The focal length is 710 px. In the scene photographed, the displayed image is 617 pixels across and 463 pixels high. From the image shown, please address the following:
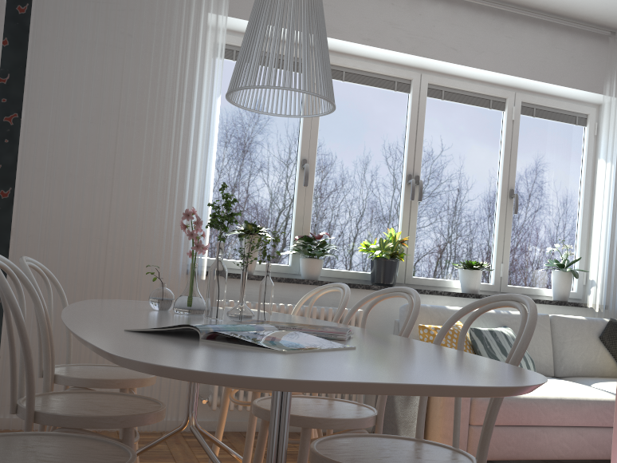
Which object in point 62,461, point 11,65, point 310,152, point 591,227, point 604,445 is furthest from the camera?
point 591,227

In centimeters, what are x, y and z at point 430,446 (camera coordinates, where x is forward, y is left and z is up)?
(178, -31, -55)

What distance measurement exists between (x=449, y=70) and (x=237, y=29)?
4.83ft

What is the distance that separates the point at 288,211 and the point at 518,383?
3579 mm

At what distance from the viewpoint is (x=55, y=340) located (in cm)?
382

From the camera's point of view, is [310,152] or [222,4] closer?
[222,4]

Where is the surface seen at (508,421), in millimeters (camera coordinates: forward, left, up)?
(3446, -999, -947)

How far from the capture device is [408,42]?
464 cm

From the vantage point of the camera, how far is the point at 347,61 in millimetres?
4742

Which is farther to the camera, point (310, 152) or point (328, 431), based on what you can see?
point (310, 152)

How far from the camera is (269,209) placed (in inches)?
180

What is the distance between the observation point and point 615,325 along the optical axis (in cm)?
464

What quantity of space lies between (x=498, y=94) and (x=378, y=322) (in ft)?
6.26

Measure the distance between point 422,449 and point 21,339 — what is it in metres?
1.05

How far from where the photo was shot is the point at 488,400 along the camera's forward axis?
135 inches

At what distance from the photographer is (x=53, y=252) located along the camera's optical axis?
12.6 feet

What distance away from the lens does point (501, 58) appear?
485 cm

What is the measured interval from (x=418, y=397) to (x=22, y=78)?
8.89 feet

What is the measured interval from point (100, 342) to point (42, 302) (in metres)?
1.37

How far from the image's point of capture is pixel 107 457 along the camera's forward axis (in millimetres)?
1447

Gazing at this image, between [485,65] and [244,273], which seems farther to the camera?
[485,65]

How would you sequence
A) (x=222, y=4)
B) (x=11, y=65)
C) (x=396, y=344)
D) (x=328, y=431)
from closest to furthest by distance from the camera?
(x=396, y=344), (x=328, y=431), (x=11, y=65), (x=222, y=4)

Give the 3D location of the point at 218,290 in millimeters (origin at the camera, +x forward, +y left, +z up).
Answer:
(2121, 268, -178)
